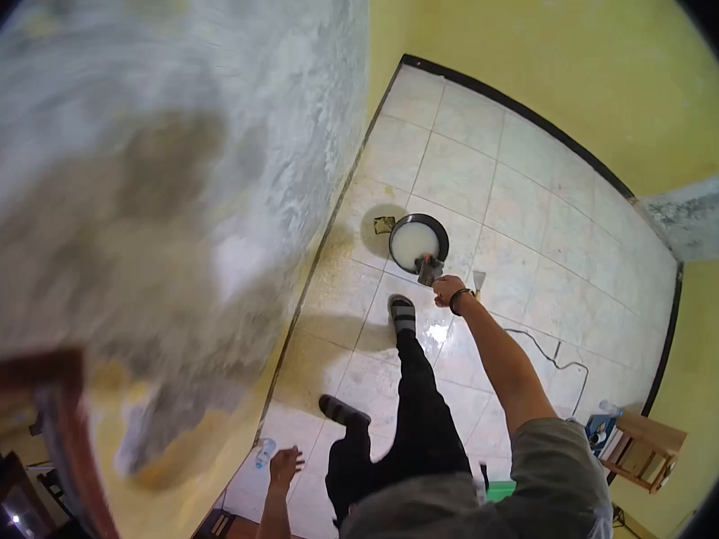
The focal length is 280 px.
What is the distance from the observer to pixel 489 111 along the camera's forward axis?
1250 millimetres

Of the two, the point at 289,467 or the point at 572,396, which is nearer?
the point at 289,467

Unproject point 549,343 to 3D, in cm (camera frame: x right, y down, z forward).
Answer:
(104.3, 40.0, 121.8)

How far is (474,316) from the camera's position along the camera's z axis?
525 mm

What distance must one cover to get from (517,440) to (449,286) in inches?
16.46

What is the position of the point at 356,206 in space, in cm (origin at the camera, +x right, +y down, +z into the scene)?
(-1.3, -29.7, 128.5)

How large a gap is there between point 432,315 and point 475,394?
0.474 metres

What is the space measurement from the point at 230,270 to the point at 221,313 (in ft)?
0.269

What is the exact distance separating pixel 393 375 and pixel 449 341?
314 millimetres

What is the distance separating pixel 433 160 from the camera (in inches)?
50.07

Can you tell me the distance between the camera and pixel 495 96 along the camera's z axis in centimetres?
123.9

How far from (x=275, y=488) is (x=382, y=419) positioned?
2.872 feet

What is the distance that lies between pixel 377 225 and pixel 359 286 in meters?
0.291

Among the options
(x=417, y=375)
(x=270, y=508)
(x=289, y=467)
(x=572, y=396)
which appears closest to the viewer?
(x=270, y=508)

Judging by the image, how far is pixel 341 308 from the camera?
1.245 meters

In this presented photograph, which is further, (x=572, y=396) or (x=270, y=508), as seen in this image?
(x=572, y=396)

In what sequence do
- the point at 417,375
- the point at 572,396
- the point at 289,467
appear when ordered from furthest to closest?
1. the point at 572,396
2. the point at 417,375
3. the point at 289,467

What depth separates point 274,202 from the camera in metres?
0.519

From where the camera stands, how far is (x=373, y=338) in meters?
1.246

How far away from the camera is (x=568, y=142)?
1.226 m

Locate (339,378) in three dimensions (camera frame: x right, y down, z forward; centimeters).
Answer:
(-9.4, 50.9, 122.8)

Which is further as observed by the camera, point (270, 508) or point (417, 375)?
point (417, 375)

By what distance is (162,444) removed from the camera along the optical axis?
30.7 cm
